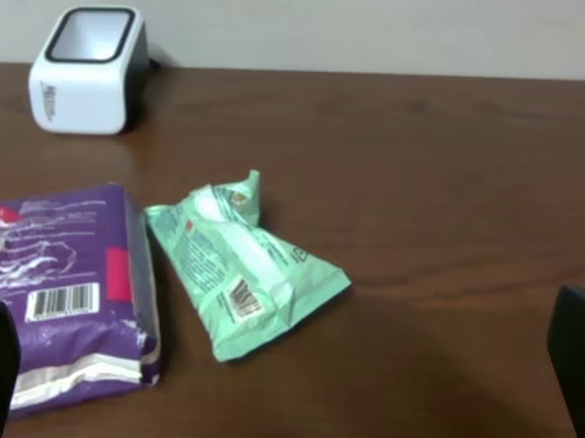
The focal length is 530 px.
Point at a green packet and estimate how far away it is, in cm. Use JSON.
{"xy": [256, 282], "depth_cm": 28.5}
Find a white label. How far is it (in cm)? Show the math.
Position in the image: (72, 300)
Edge pixels: (28, 307), (99, 297)
Size in the image = sqrt((99 - 28)**2 + (307 - 297)**2) = 72 px
Real size ~ 3.2 cm
Depth = focal length * real size / size in the image = 530 * 3.2 / 72 = 23.6 cm
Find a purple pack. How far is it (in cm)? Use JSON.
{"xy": [46, 253], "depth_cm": 26.7}
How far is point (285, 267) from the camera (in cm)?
28.9
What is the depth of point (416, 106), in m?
0.532
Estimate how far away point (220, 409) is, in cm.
25.6
